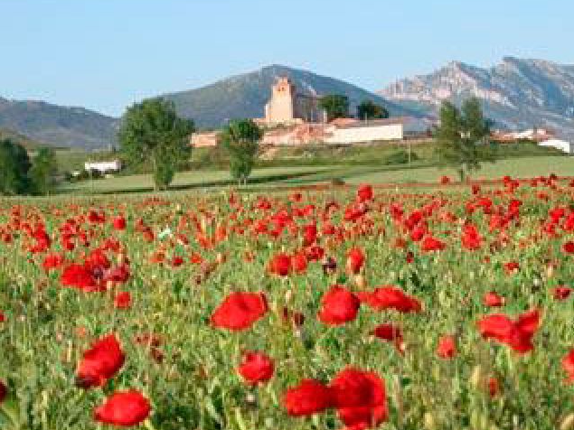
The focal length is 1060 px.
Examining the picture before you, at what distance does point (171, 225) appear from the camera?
14.3 metres

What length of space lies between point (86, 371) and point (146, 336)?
2.07m

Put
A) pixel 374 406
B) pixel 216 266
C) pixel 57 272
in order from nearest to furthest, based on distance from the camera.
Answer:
pixel 374 406, pixel 216 266, pixel 57 272

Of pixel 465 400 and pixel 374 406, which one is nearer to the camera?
pixel 374 406

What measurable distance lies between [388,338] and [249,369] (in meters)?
0.82

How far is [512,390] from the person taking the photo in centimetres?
343

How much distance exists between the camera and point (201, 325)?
19.2ft

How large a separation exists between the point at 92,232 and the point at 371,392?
361 inches

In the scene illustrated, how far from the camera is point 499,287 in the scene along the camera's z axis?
6875 mm

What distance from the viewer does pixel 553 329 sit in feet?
16.8

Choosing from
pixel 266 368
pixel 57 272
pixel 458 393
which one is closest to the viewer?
pixel 266 368

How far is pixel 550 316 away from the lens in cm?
541

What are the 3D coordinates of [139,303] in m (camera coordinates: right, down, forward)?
(-0.95, 0.57, 6.80)

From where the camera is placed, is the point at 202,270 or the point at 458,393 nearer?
the point at 458,393

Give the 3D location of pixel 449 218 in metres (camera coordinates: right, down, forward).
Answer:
(1.55, 0.03, 10.04)

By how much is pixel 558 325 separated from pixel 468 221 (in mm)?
6693

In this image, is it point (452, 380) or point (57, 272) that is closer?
point (452, 380)

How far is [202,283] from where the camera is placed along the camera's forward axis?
6.60 meters

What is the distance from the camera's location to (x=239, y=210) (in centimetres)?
1385

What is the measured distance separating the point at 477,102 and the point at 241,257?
71788 mm

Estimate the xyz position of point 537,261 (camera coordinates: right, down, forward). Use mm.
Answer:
(1852, 344, 7795)

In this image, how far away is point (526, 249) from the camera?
8.24m

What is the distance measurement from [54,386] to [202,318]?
1870 millimetres
